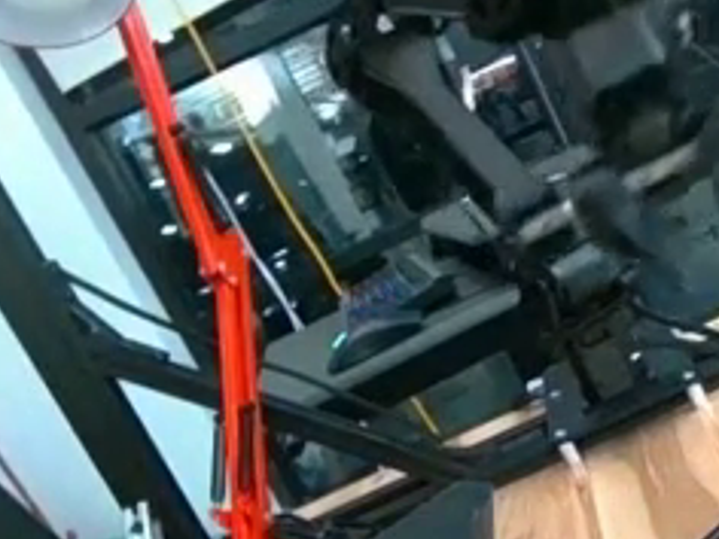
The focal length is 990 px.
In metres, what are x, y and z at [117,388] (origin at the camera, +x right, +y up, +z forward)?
(-0.171, -0.089, 0.791)

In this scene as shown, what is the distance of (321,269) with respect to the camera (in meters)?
3.68

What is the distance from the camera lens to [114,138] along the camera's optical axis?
12.833 feet

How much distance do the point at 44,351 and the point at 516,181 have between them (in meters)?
0.36

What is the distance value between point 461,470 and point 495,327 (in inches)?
16.56

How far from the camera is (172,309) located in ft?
12.82

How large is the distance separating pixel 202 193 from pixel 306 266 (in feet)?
9.50

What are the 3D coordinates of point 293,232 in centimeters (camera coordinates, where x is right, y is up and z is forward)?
(-20.8, 12.4, 370.5)

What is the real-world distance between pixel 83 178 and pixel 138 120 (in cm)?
28.2

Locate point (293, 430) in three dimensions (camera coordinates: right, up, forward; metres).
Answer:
(-0.046, -0.122, 0.776)

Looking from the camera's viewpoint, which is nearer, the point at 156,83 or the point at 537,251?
the point at 537,251

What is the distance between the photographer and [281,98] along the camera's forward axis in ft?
12.48

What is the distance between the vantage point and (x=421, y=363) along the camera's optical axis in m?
1.16

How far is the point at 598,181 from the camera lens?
0.54m

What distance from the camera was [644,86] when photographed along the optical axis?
508 mm

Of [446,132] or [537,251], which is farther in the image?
[446,132]

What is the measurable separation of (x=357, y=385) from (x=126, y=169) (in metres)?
2.90

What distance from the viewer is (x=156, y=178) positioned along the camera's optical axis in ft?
12.83

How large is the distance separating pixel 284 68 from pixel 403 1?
309.9 centimetres

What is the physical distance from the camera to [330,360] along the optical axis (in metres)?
1.20
